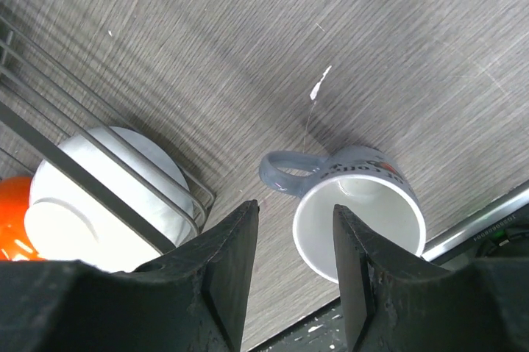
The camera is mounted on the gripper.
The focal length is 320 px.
Which is nearer the gripper, the dish rack at (x=34, y=131) or the mug at (x=372, y=199)? -> The mug
